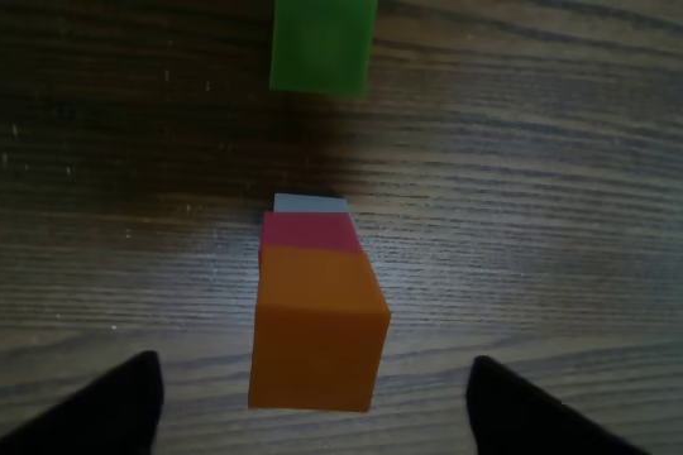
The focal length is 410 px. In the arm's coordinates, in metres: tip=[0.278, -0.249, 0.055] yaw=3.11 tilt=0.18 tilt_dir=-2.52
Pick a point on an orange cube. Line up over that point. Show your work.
Orange cube: at (323, 316)
Spot straight below the gripper: (310, 380)
Gap right in the image ≈ 0.002 m
Gap up in the image ≈ 0.023 m
Image right, in the arm's axes = (cos(yaw), sin(yaw)) = (cos(3.11), sin(3.11)) = (-1.000, 0.032)
Image up, in the arm's axes = (-sin(yaw), cos(yaw)) = (-0.032, -1.000)
Move = gap right * image right + gap up * image up = 0.002 * (-1.000, 0.032) + 0.023 * (-0.032, -1.000) = (-0.003, -0.023) m
Target = tip + move = (0.278, -0.249) + (-0.003, -0.023) = (0.275, -0.272) m
Distance to move = sqrt((-0.003)^2 + (-0.023)^2) = 0.023 m
Lined up before the move (within 0.02 m)? 0.023 >= 0.02, so no
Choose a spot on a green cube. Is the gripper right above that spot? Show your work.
Green cube: at (323, 27)
Spot straight below the gripper: (310, 380)
Gap right in the image ≈ 0.007 m
Gap up in the image ≈ 0.079 m
Image right, in the arm's axes = (cos(yaw), sin(yaw)) = (cos(3.11), sin(3.11)) = (-1.000, 0.032)
Image up, in the arm's axes = (-sin(yaw), cos(yaw)) = (-0.032, -1.000)
Move = gap right * image right + gap up * image up = 0.007 * (-1.000, 0.032) + 0.079 * (-0.032, -1.000) = (-0.010, -0.079) m
Target = tip + move = (0.278, -0.249) + (-0.010, -0.079) = (0.268, -0.328) m
Distance to move = sqrt((-0.010)^2 + (-0.079)^2) = 0.080 m
Lined up (within 0.02 m)? 0.080 >= 0.02, so no
